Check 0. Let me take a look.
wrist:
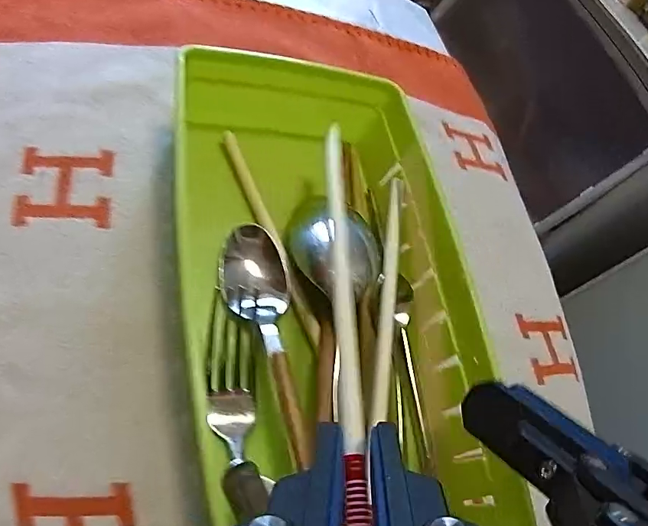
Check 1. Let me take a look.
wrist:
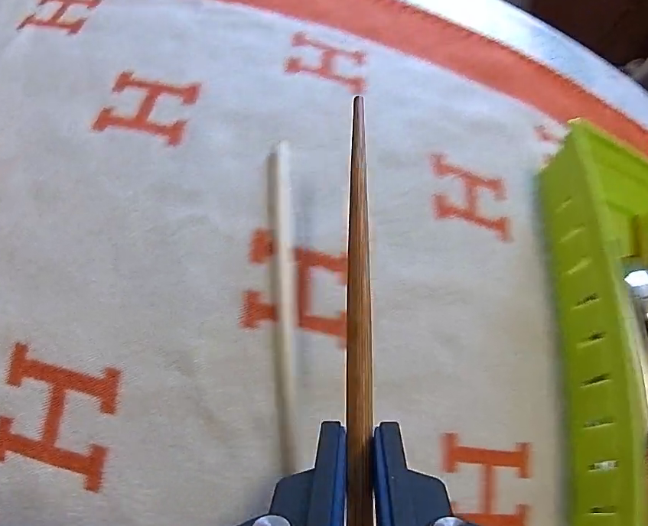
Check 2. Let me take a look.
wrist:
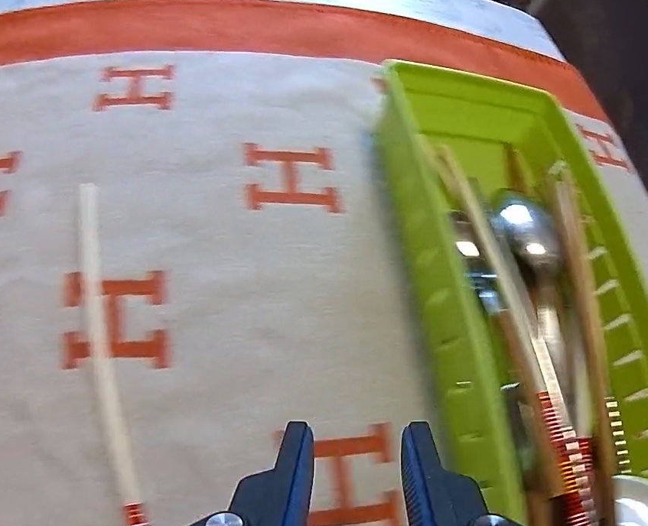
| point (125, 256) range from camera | 7.9 in. |
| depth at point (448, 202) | 9.8 in. |
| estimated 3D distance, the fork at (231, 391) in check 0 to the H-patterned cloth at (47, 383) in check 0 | 2.8 in. |
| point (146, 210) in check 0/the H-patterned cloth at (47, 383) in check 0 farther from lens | Point (146, 210) in check 0. |
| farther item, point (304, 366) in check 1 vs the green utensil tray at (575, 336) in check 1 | The green utensil tray at (575, 336) in check 1. |
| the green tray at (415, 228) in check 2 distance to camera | 8.6 in. |
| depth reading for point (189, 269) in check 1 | 7.1 in. |
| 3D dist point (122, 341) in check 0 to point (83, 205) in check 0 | 2.6 in. |
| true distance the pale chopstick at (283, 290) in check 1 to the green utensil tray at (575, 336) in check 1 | 5.7 in. |
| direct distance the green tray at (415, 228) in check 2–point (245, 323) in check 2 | 3.5 in. |
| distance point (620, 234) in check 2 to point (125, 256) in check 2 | 9.7 in. |
